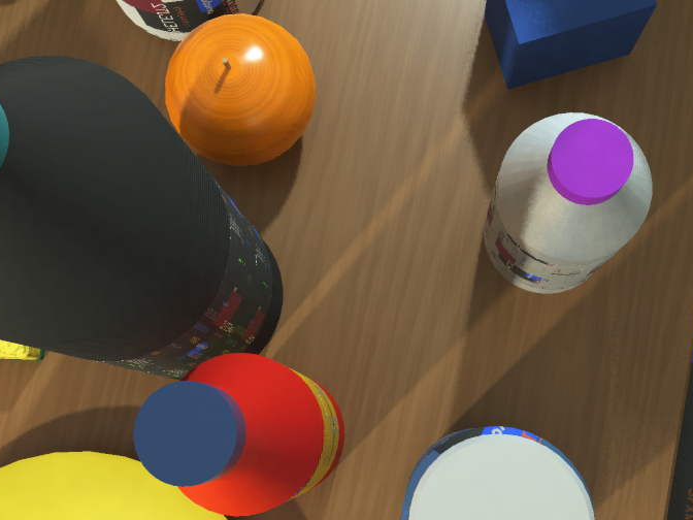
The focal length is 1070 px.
Input: Relative to the spot at [223, 479], how far back does the spot at [255, 346] sit?
Output: approx. 179 mm
Input: How far is the bottle near [565, 201] from me, looking through this camera?
Output: approx. 412 mm
Input: Determine whether the spot at [504, 356] is positioned farther from the camera than the spot at [48, 181]. Return a boolean.
Output: true
Input: I need the actual distance from the spot at [385, 255] to the bottle near [565, 201], not the on-screen one.
Output: approx. 149 mm
